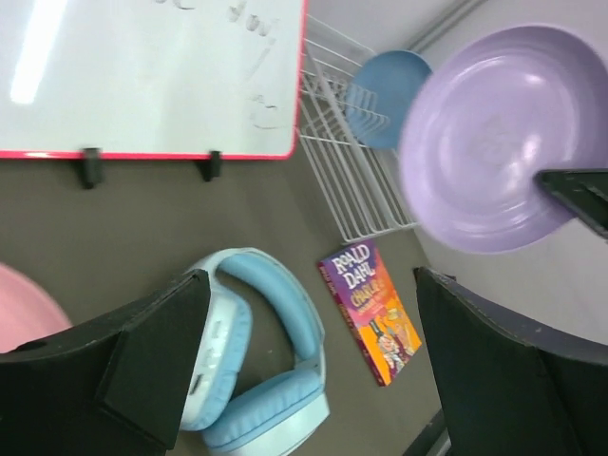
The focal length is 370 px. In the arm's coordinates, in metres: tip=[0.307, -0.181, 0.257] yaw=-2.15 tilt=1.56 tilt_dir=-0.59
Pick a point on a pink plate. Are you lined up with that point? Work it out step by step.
Pink plate: at (30, 315)
Spot straight below the gripper: (106, 396)
Gap right in the image ~ -0.073 m
Gap up in the image ~ 0.033 m
Image right, in the arm's axes = (cos(yaw), sin(yaw)) = (cos(-2.15), sin(-2.15)) = (-0.547, -0.837)
Image up, in the arm's axes = (-sin(yaw), cos(yaw)) = (0.837, -0.547)
Move = gap right * image right + gap up * image up = -0.073 * (-0.547, -0.837) + 0.033 * (0.837, -0.547) = (0.068, 0.043) m
New position = tip + move = (0.307, -0.181) + (0.068, 0.043) = (0.375, -0.138) m
Distance to move = sqrt(0.068**2 + 0.043**2) = 0.080 m
Lined up (within 0.02 m)? 0.080 >= 0.02, so no
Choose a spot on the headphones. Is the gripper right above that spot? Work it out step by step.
Headphones: at (267, 422)
Spot straight below the gripper: (106, 396)
Gap right in the image ~ 0.099 m
Gap up in the image ~ -0.016 m
Image right, in the arm's axes = (cos(yaw), sin(yaw)) = (cos(-2.15), sin(-2.15)) = (-0.547, -0.837)
Image up, in the arm's axes = (-sin(yaw), cos(yaw)) = (0.837, -0.547)
Move = gap right * image right + gap up * image up = 0.099 * (-0.547, -0.837) + (-0.016) * (0.837, -0.547) = (-0.068, -0.074) m
New position = tip + move = (0.307, -0.181) + (-0.068, -0.074) = (0.239, -0.255) m
Distance to move = sqrt((-0.068)**2 + (-0.074)**2) = 0.100 m
Lined up (within 0.02 m)? 0.100 >= 0.02, so no
